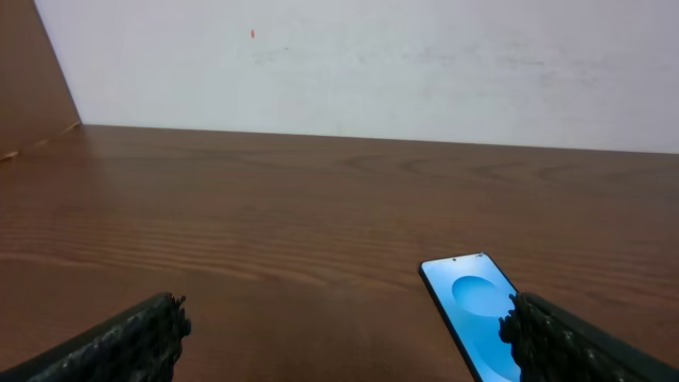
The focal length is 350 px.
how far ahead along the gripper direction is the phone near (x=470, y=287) Estimated 170 mm.
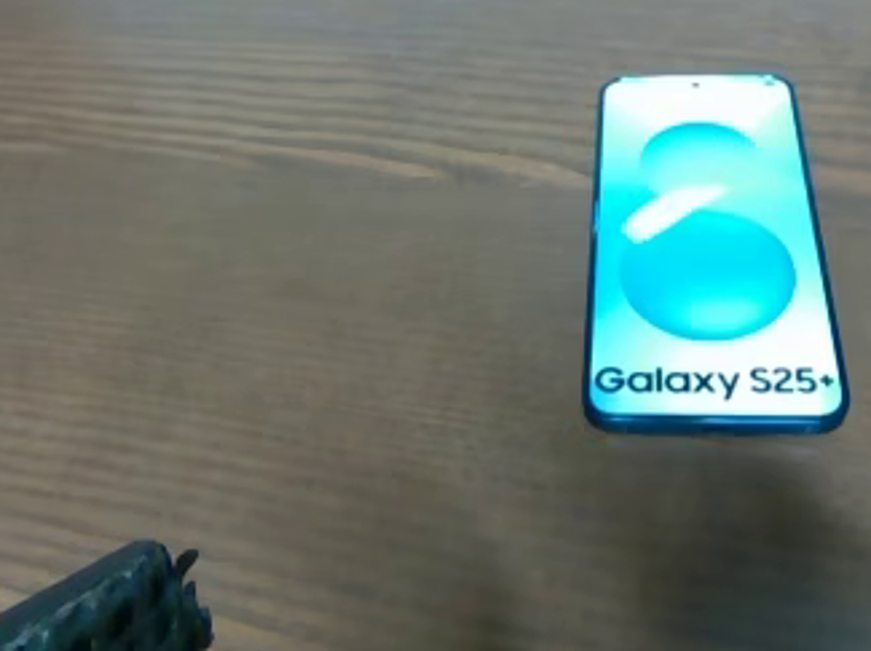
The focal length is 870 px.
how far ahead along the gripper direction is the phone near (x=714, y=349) Estimated 151 mm.
